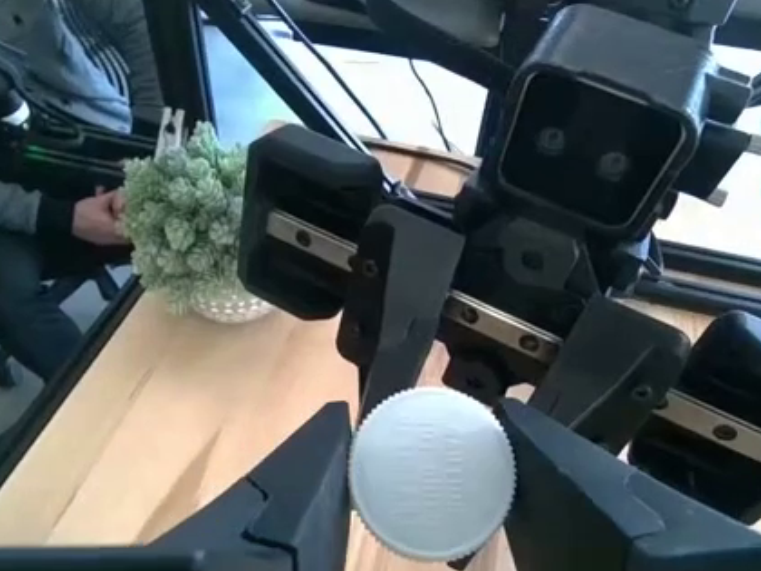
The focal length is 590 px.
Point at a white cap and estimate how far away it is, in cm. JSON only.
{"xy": [430, 459], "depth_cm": 9.1}
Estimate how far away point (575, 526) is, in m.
0.070
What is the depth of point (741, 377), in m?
0.160
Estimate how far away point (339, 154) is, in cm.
18.3
